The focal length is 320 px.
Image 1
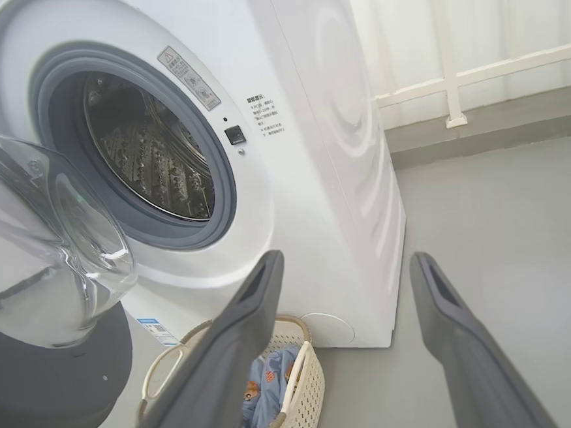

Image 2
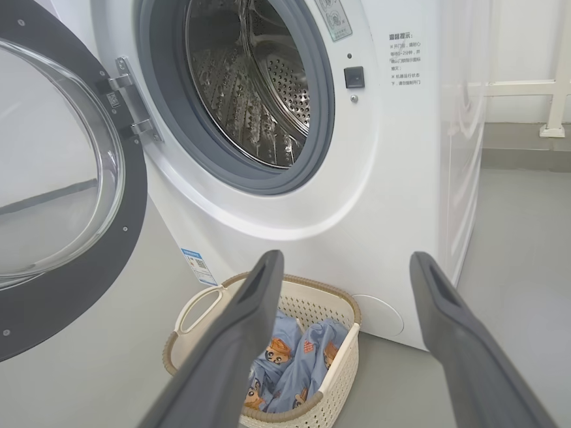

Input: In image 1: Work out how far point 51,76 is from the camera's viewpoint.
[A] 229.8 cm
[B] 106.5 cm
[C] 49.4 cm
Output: C
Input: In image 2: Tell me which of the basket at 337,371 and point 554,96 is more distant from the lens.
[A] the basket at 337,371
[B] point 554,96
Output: B
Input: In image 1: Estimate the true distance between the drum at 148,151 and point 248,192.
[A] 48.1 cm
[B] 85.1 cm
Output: A
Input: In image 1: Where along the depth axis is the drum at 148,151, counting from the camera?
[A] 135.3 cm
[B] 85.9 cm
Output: B
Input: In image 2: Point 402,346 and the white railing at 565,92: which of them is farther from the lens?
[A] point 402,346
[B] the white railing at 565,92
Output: B
